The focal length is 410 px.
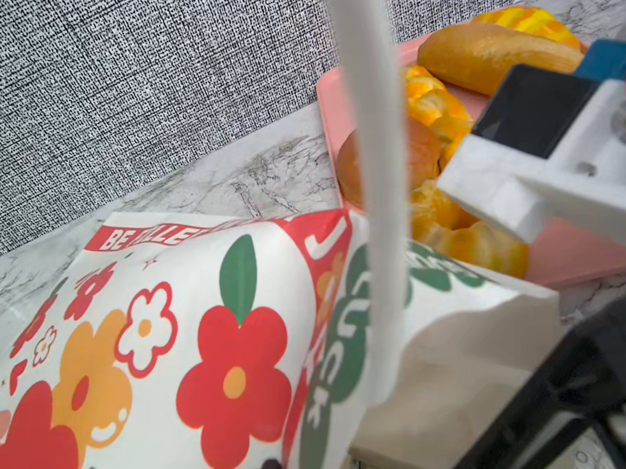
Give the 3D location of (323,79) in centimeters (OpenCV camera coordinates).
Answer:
(1.1, -18.9, 54.5)

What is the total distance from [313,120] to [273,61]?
0.10 metres

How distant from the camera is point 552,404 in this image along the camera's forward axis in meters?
0.10

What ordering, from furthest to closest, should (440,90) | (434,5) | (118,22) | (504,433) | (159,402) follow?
(434,5), (118,22), (440,90), (159,402), (504,433)

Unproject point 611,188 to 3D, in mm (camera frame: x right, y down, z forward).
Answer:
(78, -11, 114)

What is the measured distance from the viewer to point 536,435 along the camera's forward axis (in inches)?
3.90

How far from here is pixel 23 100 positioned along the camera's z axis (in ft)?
1.51

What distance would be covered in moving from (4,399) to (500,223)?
0.22m

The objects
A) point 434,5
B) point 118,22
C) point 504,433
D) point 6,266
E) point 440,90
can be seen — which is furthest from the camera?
point 434,5

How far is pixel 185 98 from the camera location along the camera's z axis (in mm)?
527

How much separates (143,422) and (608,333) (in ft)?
0.43

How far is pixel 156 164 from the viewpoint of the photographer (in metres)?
0.56

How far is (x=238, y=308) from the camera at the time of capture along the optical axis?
136mm

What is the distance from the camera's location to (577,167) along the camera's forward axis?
5.07 inches

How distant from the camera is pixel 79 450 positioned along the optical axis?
13.4 cm

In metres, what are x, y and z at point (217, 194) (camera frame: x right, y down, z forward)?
(-0.113, -0.042, 0.465)

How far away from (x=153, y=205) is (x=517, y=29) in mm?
437

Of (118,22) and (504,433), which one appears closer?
(504,433)

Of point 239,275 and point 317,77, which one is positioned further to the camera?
point 317,77

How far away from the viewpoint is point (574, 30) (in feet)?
1.59

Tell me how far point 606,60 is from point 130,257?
0.682 ft

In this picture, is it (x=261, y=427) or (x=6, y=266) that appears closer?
(x=261, y=427)
